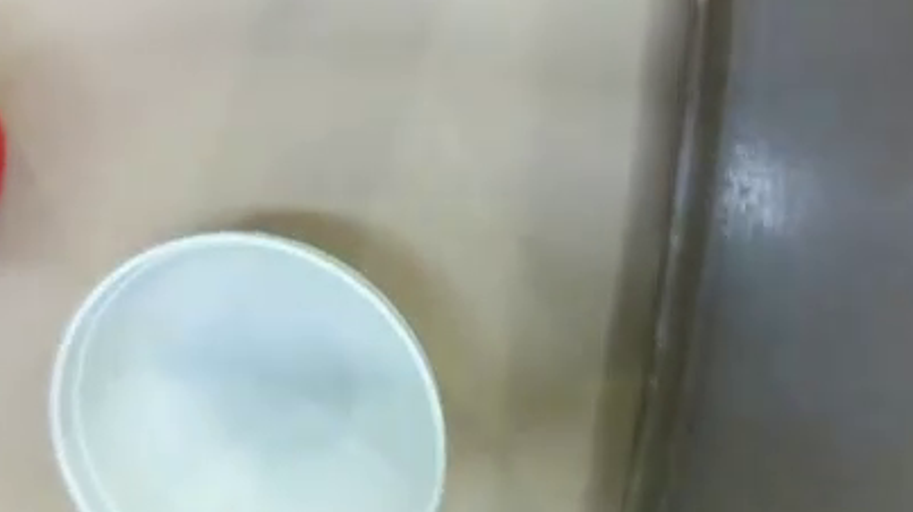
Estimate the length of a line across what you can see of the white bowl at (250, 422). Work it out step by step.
Actual size ~ 12.2 cm
Opposite edges: (57, 349), (440, 496)
Apparent size = sqrt((440 - 57)**2 + (496 - 349)**2) = 410 px
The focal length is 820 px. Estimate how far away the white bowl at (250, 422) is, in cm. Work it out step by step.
Distance from the camera = focal length * actual size / apparent size = 820 * 12.2 / 410 = 24.4 cm
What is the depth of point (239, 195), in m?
0.247
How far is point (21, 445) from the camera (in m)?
0.274
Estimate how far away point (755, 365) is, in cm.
24.7
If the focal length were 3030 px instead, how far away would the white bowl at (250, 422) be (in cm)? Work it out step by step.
Distance from the camera = focal length * actual size / apparent size = 3030 * 12.2 / 410 = 90.2 cm
